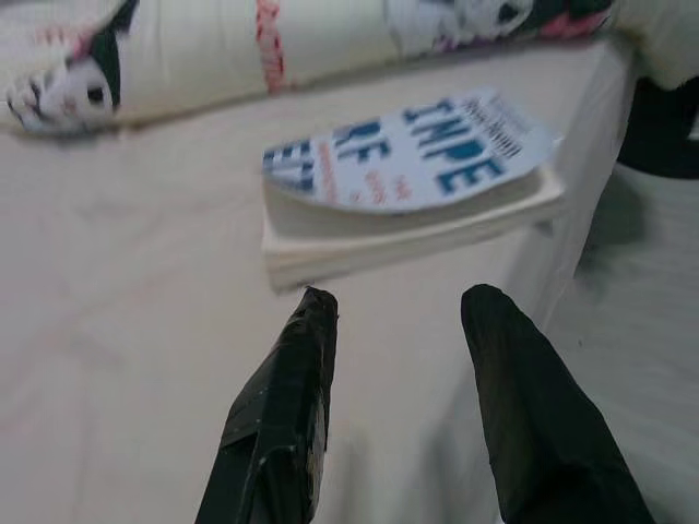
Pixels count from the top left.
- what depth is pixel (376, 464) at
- Pixel (376, 464) sits 23.0 centimeters from the camera.
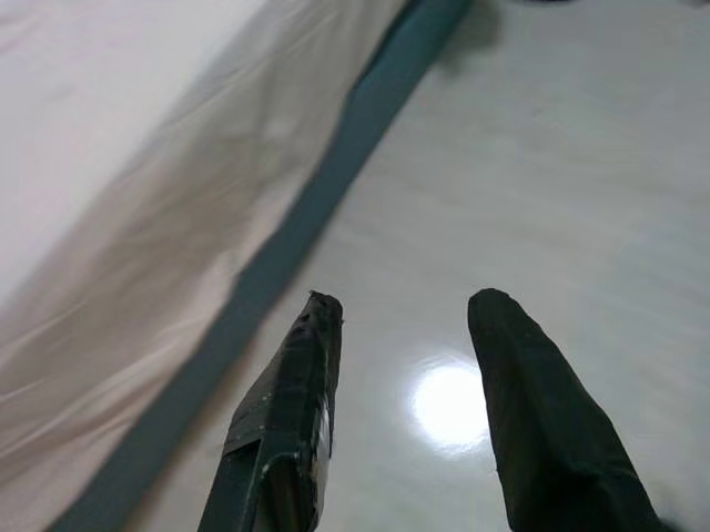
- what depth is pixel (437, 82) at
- Pixel (437, 82) sits 98.2 centimeters from the camera.
